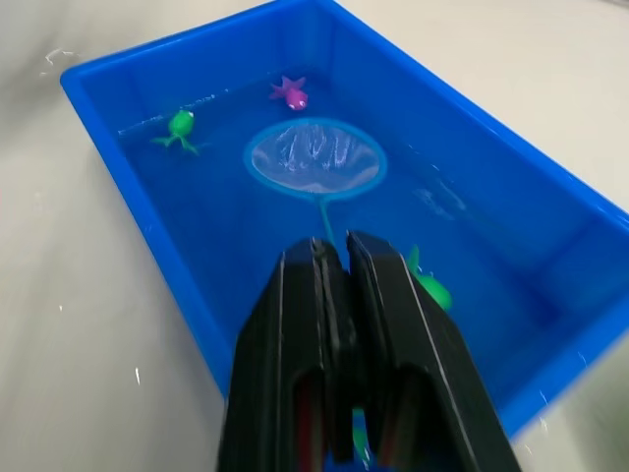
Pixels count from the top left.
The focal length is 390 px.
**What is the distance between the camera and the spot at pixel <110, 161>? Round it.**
20 cm

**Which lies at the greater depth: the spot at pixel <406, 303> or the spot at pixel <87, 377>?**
the spot at pixel <87, 377>

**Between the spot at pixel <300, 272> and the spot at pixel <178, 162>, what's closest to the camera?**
the spot at pixel <300, 272>

